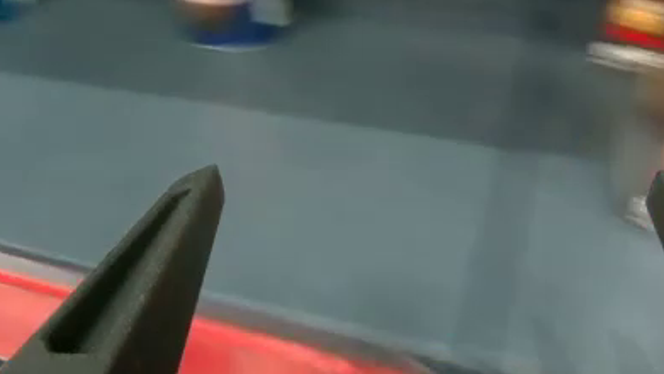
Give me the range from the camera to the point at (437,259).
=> 234 mm
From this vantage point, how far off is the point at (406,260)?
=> 235 mm
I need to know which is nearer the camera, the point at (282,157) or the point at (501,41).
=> the point at (282,157)
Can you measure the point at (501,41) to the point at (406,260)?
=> 229 mm
